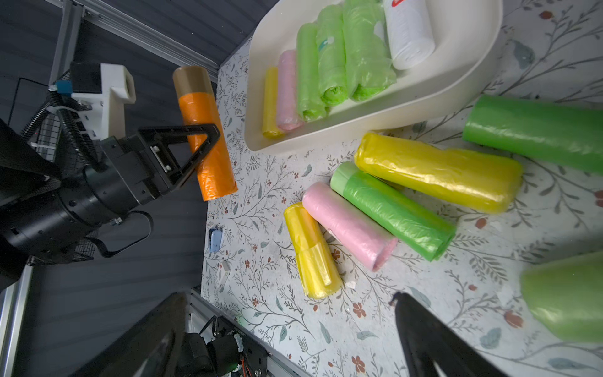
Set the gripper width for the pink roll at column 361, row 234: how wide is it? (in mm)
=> Looks like 45 millimeters.
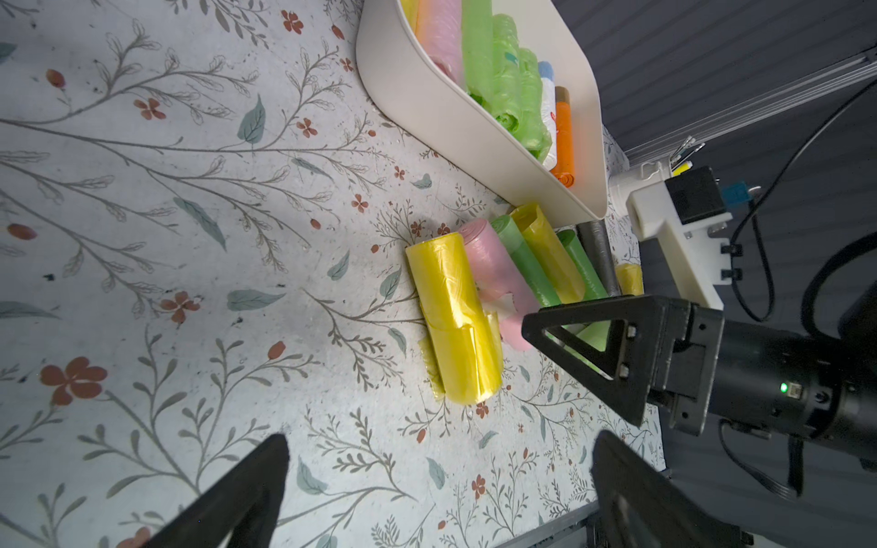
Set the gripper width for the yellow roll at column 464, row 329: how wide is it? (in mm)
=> Looks like 48 millimeters.
